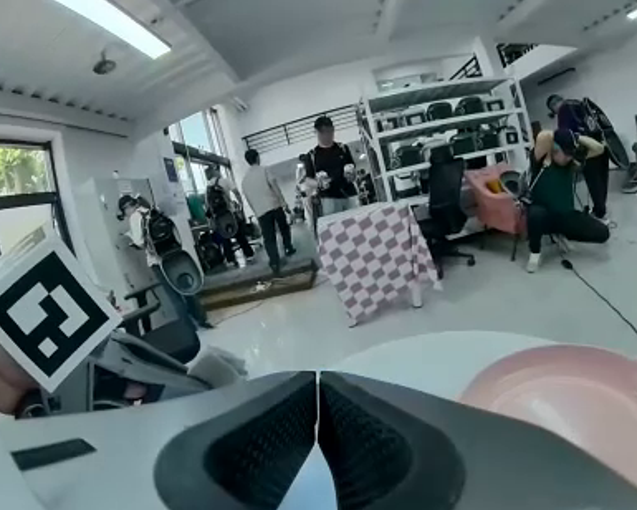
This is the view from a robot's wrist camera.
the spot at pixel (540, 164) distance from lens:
1.47 metres.
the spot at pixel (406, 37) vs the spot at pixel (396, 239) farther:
The spot at pixel (406, 37).
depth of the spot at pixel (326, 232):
1.55 metres.
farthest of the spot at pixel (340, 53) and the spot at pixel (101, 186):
The spot at pixel (340, 53).
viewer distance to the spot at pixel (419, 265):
1.59 metres.
